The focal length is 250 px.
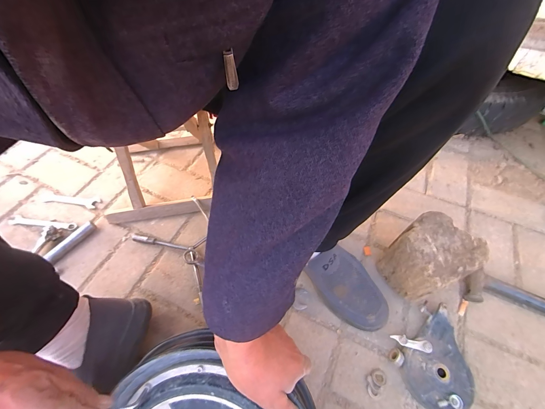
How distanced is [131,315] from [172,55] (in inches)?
17.46

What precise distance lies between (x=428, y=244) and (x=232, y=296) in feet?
1.15

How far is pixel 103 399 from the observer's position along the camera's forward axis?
0.870ft

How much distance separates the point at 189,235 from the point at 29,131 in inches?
18.52

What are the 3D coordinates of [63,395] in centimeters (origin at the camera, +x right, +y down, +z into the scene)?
(-19.6, 17.9, 23.7)

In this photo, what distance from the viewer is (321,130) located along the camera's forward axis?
15.6cm

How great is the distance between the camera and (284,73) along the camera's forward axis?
0.475 ft

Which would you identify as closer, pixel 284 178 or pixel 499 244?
pixel 284 178

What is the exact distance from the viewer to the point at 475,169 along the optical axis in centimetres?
71.2

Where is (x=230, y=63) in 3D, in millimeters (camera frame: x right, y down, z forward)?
(-22, -73, 132)

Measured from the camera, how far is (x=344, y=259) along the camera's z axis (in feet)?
1.60

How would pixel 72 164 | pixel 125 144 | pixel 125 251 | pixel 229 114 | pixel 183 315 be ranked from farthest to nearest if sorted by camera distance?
pixel 72 164 → pixel 125 251 → pixel 183 315 → pixel 229 114 → pixel 125 144

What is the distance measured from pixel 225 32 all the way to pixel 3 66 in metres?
0.09

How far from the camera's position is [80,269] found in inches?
20.84

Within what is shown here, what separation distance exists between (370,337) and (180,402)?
1.117 feet

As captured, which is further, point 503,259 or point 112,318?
point 503,259

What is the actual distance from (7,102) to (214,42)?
95 millimetres

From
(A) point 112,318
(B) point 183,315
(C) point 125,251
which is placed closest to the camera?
(A) point 112,318

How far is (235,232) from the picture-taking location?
0.21 meters

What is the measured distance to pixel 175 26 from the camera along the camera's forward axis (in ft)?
0.35

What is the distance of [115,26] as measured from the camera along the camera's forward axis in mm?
106

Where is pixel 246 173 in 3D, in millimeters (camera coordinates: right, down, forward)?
(-20, -23, 194)
